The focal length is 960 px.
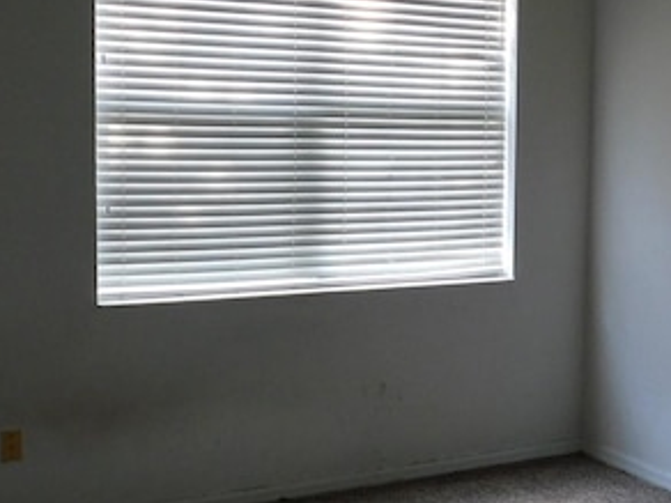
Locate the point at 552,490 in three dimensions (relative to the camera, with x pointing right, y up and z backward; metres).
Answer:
(0.84, -0.92, -3.74)

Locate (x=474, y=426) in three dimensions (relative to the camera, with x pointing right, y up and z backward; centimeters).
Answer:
(57, -71, -396)

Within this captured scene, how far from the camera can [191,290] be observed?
3410 mm

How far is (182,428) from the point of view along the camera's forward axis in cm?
340

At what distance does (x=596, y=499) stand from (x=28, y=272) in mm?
2223

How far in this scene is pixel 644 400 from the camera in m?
3.88

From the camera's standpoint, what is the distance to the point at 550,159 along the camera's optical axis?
4000 mm

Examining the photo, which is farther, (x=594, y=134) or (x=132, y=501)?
(x=594, y=134)

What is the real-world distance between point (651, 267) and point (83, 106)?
2.25 meters

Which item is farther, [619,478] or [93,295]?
[619,478]

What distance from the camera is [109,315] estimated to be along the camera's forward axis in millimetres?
3250

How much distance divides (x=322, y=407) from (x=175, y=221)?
0.91 m

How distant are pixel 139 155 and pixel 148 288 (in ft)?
1.53

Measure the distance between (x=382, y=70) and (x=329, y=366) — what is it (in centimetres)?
115

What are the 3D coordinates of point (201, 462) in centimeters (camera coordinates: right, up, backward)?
(-48, -75, -345)

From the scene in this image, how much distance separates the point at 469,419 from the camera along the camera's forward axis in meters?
3.94

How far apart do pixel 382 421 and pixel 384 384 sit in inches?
5.7

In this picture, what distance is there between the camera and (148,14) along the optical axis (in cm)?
324

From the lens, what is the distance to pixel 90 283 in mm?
3210

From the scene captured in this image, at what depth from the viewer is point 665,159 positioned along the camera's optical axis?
3.71m
